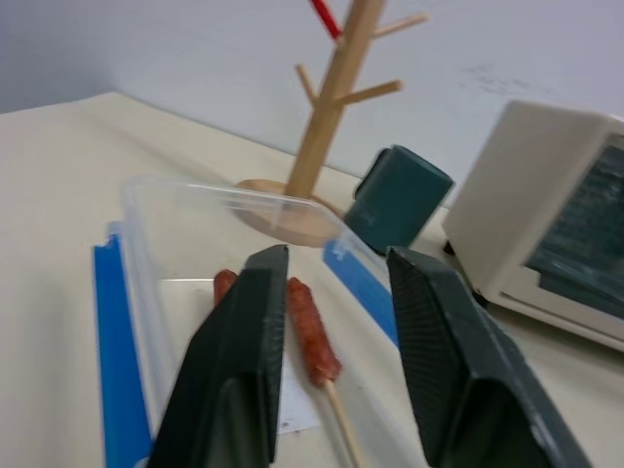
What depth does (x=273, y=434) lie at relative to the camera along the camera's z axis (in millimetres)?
66

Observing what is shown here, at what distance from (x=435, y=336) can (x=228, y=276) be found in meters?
0.183

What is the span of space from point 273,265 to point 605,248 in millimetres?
335

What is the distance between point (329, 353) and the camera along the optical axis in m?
0.215

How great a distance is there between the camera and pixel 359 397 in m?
0.207

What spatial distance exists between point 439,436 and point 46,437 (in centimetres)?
14.7

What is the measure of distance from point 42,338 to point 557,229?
35.8 centimetres

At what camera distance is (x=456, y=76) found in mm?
574

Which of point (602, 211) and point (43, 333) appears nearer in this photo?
point (43, 333)

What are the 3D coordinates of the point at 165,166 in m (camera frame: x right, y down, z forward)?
(-0.153, -0.076, 0.406)

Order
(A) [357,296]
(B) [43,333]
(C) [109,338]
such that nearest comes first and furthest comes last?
(C) [109,338]
(B) [43,333]
(A) [357,296]

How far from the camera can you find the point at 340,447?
0.576 feet

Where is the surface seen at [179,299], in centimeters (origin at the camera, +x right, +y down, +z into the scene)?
(-7.7, 3.7, 22.7)

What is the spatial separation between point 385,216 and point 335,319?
165 millimetres

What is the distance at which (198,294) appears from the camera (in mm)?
239

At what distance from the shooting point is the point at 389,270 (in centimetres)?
9.6

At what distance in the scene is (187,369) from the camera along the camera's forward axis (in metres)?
0.061

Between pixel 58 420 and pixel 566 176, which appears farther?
pixel 566 176

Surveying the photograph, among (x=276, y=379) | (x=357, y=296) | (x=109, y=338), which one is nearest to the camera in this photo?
(x=276, y=379)

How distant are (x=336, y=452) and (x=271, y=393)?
5.28 inches

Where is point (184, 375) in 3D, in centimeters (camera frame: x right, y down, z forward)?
(-2.0, 2.2, 6.0)

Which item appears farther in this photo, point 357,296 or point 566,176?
point 566,176

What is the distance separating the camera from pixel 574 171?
0.937 ft
